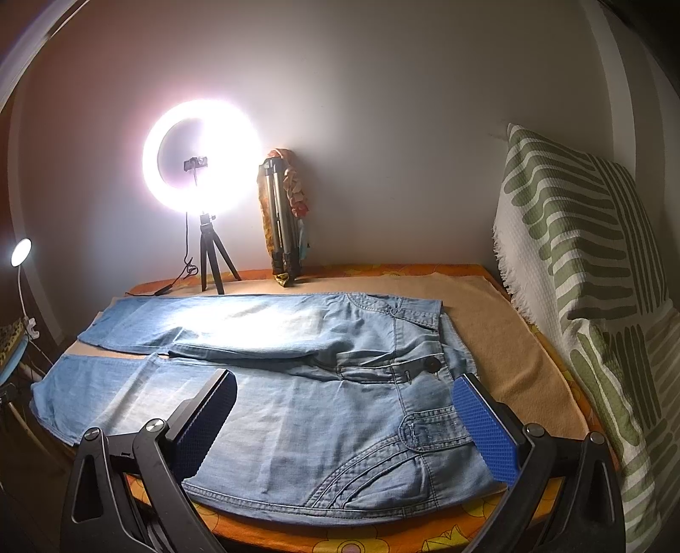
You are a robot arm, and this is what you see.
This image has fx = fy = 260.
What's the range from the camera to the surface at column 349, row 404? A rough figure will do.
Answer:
12 inches
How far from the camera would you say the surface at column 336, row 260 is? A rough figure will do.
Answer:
28 inches
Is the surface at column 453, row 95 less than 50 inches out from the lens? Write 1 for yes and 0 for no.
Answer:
1
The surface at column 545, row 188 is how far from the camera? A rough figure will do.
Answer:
16 inches
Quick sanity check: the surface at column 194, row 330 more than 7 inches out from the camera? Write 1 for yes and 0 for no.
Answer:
1
